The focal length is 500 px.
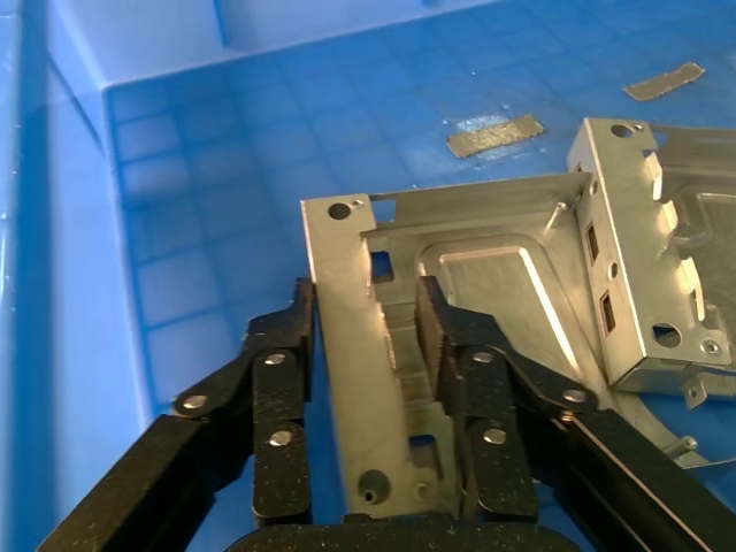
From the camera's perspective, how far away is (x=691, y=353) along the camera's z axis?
0.530 feet

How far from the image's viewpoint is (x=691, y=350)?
16.2cm

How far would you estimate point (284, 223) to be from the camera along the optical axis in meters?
0.238

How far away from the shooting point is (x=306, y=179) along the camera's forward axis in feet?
0.832

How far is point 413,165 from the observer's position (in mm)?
259

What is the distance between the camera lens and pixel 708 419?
0.185m

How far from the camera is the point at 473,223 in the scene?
0.203 m
